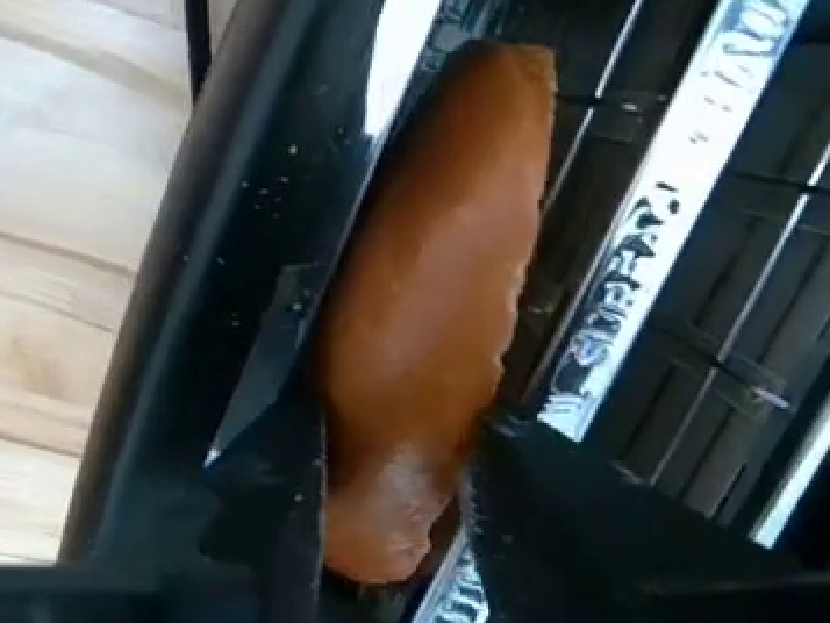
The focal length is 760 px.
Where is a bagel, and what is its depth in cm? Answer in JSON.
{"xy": [426, 319], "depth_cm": 9.3}
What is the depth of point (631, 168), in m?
0.093
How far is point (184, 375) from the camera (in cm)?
9.3
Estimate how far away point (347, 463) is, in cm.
9.7
